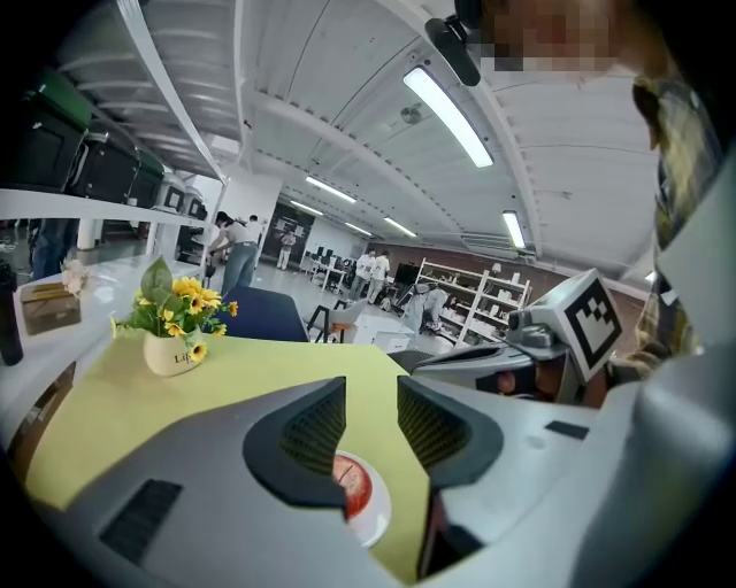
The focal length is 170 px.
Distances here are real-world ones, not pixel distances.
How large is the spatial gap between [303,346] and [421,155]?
9.554 ft

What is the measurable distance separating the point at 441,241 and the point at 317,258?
3.746m

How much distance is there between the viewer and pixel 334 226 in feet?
17.089

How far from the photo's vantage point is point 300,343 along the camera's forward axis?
1.703 feet

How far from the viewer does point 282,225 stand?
4973mm

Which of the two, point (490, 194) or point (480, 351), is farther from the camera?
point (490, 194)

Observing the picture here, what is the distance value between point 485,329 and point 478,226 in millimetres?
2412

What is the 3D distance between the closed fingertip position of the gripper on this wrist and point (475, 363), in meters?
0.081

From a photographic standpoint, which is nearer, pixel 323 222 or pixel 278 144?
pixel 278 144

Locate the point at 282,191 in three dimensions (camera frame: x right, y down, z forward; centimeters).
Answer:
(-281.8, -324.5, 468.7)

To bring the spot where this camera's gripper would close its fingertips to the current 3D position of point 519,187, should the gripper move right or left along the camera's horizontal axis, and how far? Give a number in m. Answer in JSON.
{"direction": "right", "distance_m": 1.915}

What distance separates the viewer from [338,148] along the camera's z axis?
8.286 feet

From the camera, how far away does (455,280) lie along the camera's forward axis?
14.648 ft

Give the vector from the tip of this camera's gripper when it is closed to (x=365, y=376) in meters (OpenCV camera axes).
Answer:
(-0.027, 0.187, 0.365)

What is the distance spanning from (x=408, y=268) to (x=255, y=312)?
5017 mm

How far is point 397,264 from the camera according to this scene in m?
5.770

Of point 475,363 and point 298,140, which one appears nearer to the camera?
point 475,363

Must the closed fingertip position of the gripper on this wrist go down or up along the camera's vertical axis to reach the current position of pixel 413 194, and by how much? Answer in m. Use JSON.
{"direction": "up", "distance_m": 1.985}

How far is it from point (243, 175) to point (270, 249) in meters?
2.416

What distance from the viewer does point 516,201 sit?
2.126 metres

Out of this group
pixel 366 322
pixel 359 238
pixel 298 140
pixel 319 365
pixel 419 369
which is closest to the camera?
pixel 419 369

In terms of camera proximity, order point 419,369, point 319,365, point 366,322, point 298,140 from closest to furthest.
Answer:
point 419,369 → point 319,365 → point 366,322 → point 298,140

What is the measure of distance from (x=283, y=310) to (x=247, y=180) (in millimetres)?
5541

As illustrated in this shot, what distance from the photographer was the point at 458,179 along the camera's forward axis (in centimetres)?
235.4

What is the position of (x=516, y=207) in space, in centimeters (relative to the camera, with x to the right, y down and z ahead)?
(245.5, -146.3, 225.4)

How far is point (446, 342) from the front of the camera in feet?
8.619

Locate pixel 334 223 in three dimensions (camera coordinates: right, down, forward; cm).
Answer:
(-117.8, -221.7, 519.3)
